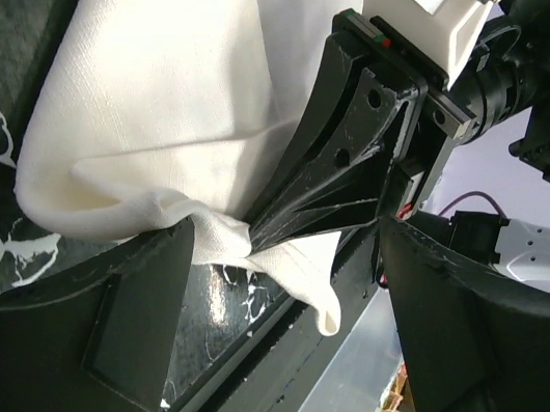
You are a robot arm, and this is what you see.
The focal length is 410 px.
Input: In gripper-forward terms, how far away is the cloth at (162, 122) from the tips?
Options: 1.0 inches | 2.7 inches | 1.6 inches | 4.5 inches
Output: 1.6 inches
Input: lateral delta fingertips to the cloth at (162, 122)
Options: right by 2.1 inches | left by 2.1 inches
Output: left by 2.1 inches
